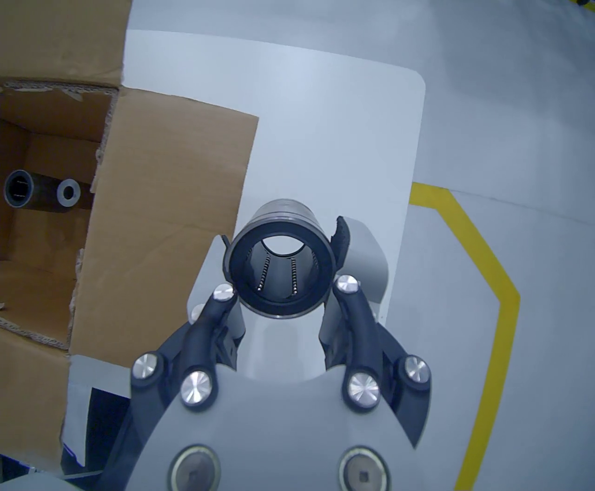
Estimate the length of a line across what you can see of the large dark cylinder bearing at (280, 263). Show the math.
Physical span ≈ 5.1 cm
Edge pixels: (251, 218), (311, 310)
Span in pixels = sqrt((311 - 251)^2 + (310 - 218)^2) = 110 px
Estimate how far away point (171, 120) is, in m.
0.177
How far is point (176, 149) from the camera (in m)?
0.176
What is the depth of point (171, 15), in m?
0.999
